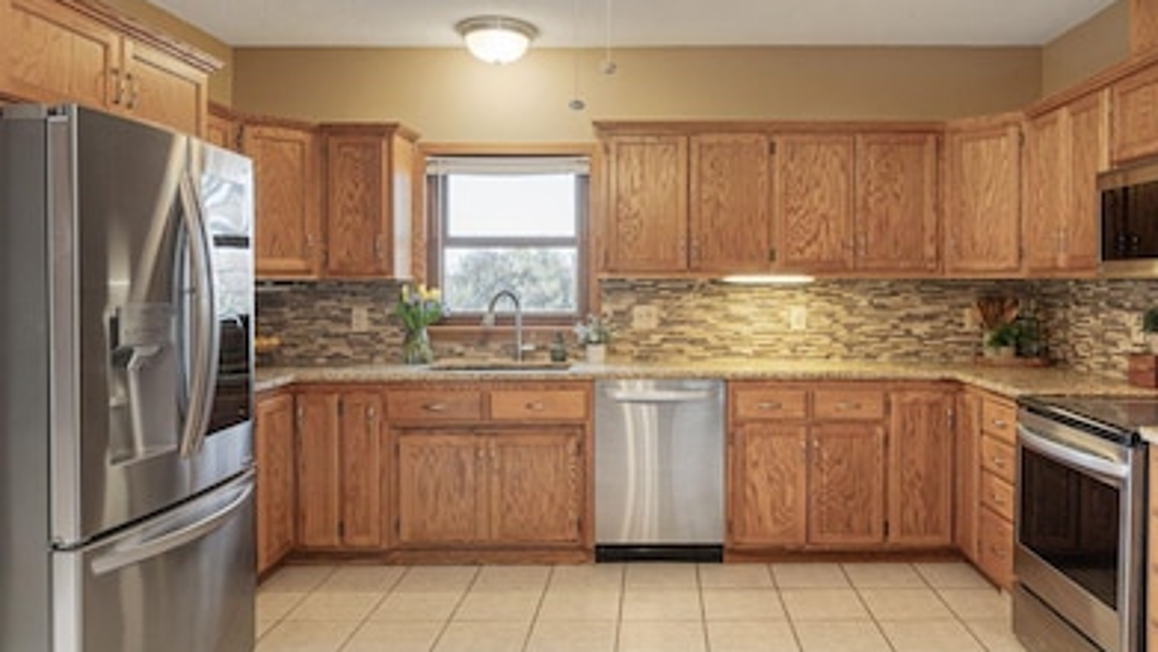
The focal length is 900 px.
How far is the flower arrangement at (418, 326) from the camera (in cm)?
444.5
